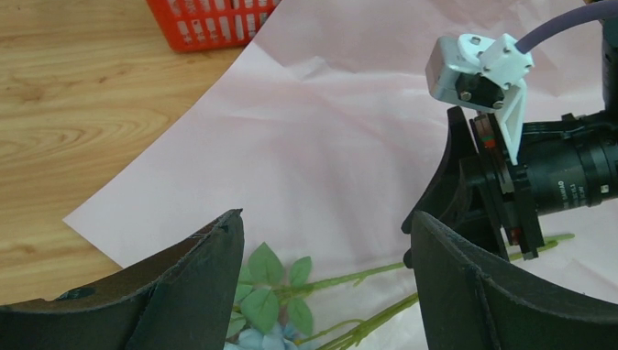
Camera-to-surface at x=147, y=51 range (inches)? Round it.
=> 18
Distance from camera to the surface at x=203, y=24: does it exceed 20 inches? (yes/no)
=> No.
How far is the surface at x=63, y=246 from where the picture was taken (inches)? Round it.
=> 14
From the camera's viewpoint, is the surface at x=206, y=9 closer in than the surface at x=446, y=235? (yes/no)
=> No.
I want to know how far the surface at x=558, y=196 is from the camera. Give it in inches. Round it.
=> 9
